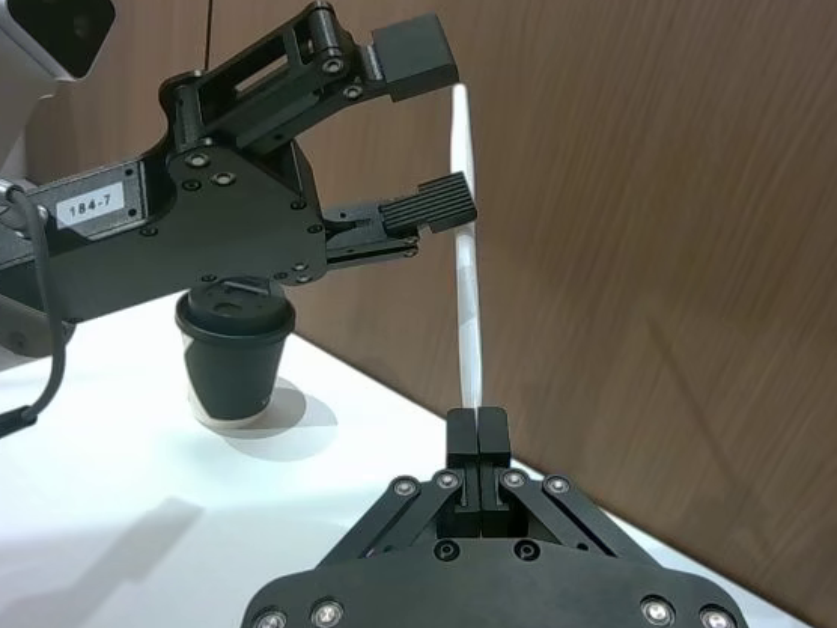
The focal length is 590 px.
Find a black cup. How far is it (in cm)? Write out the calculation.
Pixel: (237, 362)
Edges: (185, 361), (285, 340)
Span in the image = √((285 - 185)² + (361 - 340)²) = 102 px
Actual span ≈ 7.5 cm
Depth = focal length · actual span / span in the image = 590 · 7.5 / 102 = 43.4 cm
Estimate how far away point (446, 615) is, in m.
0.092
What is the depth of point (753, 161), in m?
0.369
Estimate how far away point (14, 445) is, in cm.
41.1
